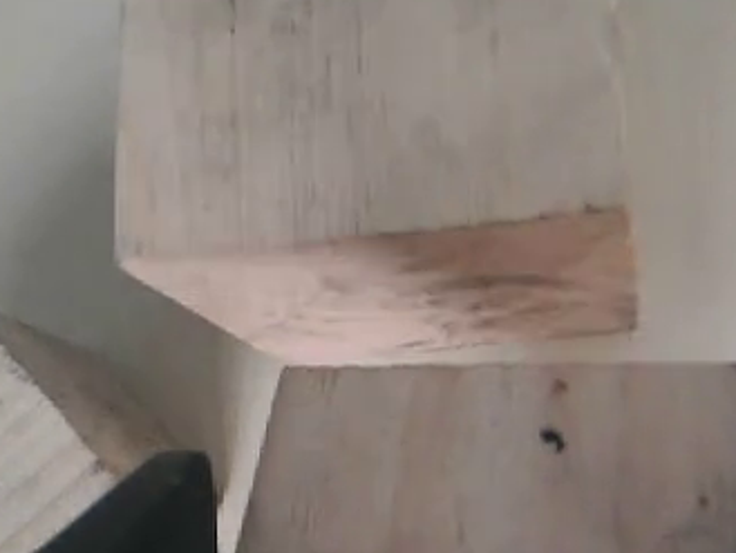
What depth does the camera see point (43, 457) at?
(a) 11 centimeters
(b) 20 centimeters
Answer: b
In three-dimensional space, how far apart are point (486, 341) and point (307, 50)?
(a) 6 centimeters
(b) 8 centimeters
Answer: b
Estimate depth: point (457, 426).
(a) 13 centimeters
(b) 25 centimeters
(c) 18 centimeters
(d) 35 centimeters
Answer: a
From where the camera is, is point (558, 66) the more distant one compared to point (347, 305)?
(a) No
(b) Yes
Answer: a
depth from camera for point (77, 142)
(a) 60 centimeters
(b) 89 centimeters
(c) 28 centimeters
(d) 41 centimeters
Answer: c
